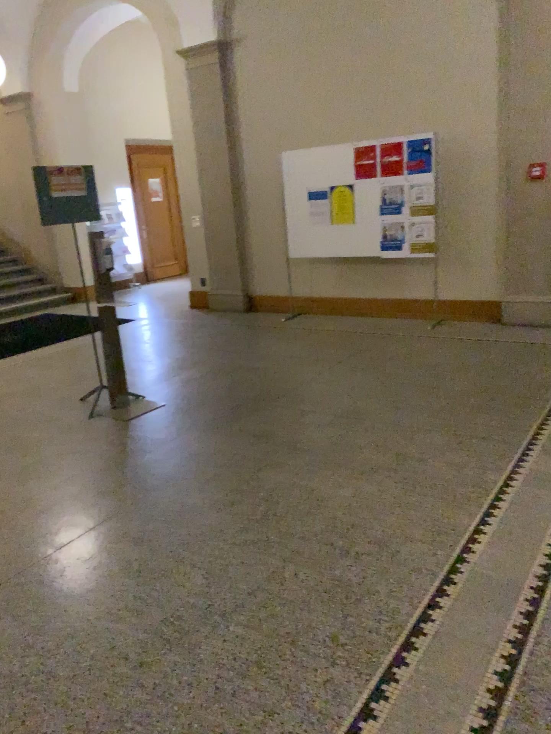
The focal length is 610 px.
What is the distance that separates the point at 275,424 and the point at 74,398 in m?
1.85

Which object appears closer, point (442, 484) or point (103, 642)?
point (103, 642)

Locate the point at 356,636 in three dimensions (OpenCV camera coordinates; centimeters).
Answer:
(28, 96, 212)

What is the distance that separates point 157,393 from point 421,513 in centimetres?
270

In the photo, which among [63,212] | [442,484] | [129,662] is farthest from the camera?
[63,212]

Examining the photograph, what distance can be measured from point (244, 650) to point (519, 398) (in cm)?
280

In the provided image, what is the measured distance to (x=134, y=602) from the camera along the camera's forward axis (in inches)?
94.6

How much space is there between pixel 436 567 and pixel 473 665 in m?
0.52

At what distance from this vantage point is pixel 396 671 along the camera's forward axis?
6.45 feet

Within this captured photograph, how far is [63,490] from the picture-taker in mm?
3430

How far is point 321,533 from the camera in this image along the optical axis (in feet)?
9.18

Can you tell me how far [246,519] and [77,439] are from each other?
1718 millimetres

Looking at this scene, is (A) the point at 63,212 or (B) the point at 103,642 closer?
(B) the point at 103,642

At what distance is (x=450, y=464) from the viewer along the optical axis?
11.0 feet

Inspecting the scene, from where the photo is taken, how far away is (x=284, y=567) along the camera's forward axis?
8.39 ft

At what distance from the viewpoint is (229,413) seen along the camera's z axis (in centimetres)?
443

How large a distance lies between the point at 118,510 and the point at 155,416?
4.57 ft

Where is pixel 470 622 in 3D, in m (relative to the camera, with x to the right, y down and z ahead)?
(0.69, 0.92, 2.14)

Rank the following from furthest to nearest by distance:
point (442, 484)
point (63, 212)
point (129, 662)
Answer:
point (63, 212)
point (442, 484)
point (129, 662)

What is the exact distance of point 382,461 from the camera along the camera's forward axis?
136 inches

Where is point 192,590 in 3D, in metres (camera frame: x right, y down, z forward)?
(-0.33, 0.93, 2.45)

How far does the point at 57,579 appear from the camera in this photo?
2600 mm
